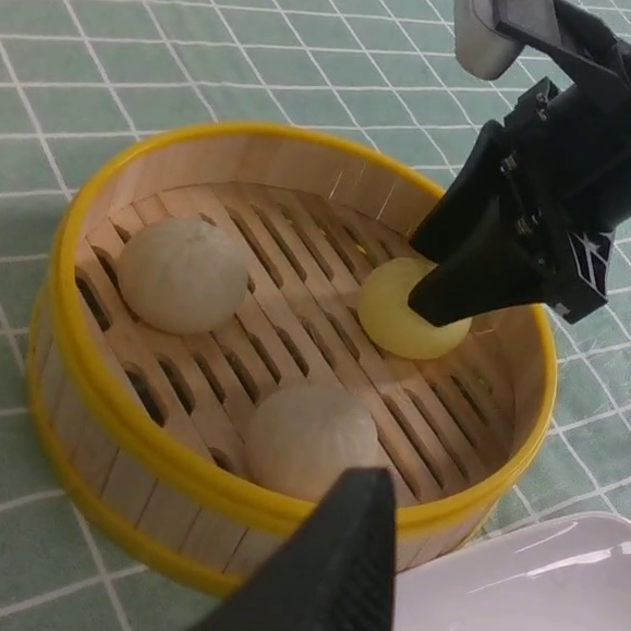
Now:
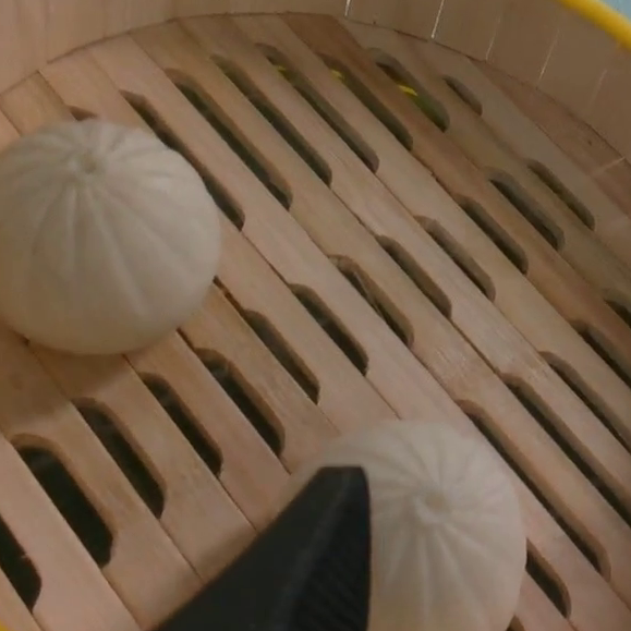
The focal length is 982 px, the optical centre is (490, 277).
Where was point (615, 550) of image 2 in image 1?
[425, 489]
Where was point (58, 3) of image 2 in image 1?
[181, 161]
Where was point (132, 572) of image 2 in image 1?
[173, 435]
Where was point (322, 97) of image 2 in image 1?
[308, 237]
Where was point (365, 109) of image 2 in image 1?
[331, 248]
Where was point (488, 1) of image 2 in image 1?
[411, 203]
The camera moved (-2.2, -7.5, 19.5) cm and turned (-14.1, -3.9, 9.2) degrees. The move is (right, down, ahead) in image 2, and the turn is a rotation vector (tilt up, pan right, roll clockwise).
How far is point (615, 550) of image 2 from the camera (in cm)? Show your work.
In image 1: (425, 489)
Lens distortion: small
Corrected for the turn = (425, 489) rotated by (14.1, 3.9, -9.2) degrees = (507, 247)
Shift in y = 247 - 550 = -303 px
Pixels from centre = 247 - 277 = -30 px
Depth = (focal length * move down - pixels from centre * move ahead) / shift = (982 * (-7.5) - (-30) * 19.5) / (-303) = (-7365 - (-585)) / (-303) = -6780 / (-303) = 22.4 cm
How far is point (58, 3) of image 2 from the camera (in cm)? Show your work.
In image 1: (181, 161)
Lens distortion: small
Corrected for the turn = (181, 161) rotated by (14.1, 3.9, -9.2) degrees = (203, -42)
Shift in x = 203 - 58 = 145 px
Pixels from centre = 203 - 490 = -287 px
Depth = (focal length * move right - pixels from centre * move ahead) / shift = (982 * (-2.2) - (-287) * 19.5) / 145 = (-2160.4 - (-5596.5)) / 145 = 3436.1 / 145 = 23.7 cm
